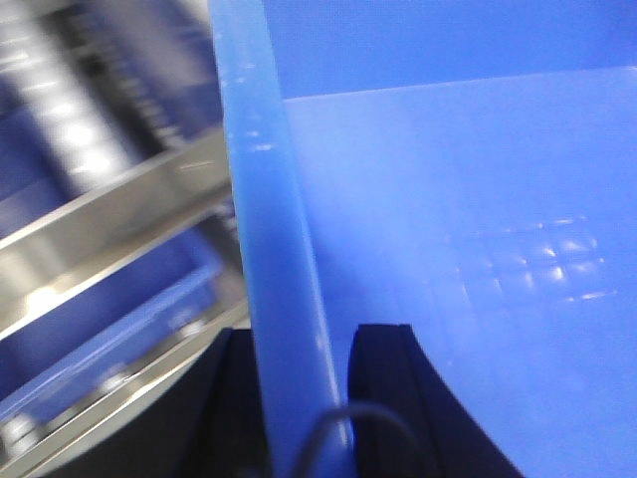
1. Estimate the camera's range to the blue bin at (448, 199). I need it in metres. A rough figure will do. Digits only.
0.30
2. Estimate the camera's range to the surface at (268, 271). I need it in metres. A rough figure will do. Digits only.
0.10
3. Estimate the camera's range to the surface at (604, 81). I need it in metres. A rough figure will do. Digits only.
0.36
